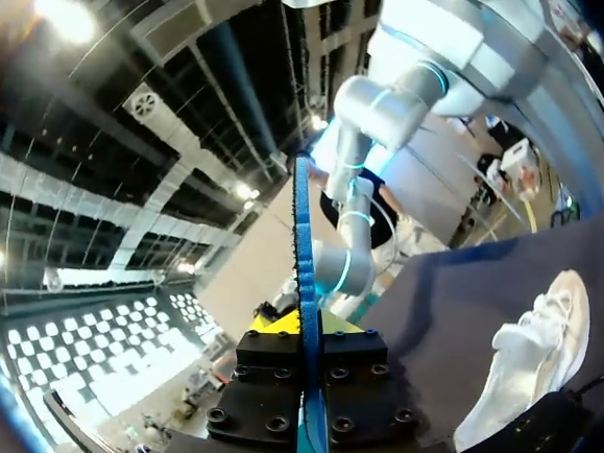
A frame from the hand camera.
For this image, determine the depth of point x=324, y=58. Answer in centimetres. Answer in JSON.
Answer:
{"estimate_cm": 515.6}
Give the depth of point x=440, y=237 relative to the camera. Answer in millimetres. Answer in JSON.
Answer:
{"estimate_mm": 2137}
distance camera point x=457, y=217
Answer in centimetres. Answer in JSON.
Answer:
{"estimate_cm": 212.2}
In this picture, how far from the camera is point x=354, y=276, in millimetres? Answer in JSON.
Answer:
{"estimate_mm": 508}
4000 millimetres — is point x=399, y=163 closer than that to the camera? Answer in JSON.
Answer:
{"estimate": true}
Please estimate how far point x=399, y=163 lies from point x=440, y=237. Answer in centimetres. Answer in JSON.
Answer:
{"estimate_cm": 96.7}
